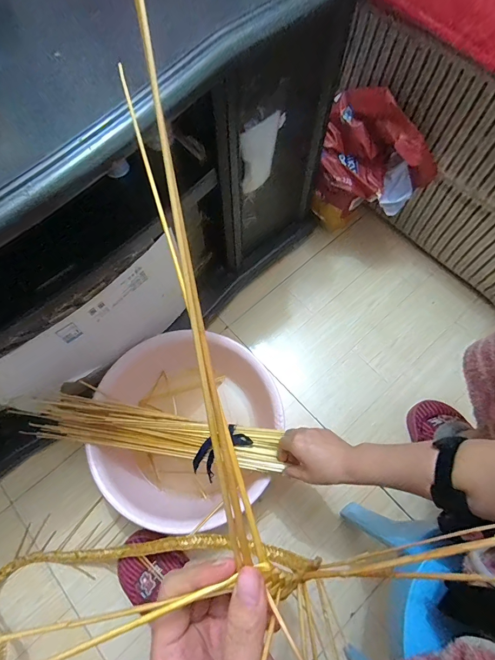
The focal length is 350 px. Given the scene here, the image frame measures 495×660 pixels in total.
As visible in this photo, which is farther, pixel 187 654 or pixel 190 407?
pixel 190 407

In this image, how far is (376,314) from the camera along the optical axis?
872mm

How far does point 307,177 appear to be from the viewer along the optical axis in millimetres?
777

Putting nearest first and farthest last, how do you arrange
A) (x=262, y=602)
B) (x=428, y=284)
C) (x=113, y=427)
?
(x=262, y=602)
(x=113, y=427)
(x=428, y=284)

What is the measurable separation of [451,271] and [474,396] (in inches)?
15.89

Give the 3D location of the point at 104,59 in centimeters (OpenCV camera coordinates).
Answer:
(-21.9, -41.2, 55.4)

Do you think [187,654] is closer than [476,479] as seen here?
Yes

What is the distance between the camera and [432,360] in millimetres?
831

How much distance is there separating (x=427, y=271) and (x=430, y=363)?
0.760 ft

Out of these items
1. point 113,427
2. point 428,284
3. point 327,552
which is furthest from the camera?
point 428,284

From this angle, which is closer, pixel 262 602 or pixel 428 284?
pixel 262 602

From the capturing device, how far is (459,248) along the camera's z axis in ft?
2.677

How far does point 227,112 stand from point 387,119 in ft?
1.184

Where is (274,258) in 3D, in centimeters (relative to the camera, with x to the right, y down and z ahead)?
(6.6, -17.4, 87.9)

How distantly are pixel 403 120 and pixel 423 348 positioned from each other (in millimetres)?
475

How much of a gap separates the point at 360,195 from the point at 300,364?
1.276ft

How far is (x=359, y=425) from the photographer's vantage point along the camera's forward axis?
2.533 ft

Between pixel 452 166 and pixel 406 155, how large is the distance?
3.66 inches

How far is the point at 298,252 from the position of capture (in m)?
0.885

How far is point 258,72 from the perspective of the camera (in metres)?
0.490

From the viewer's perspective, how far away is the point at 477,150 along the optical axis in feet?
2.131

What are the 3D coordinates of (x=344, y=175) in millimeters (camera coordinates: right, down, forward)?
(202, -320, 759)

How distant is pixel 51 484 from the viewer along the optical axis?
73.4cm
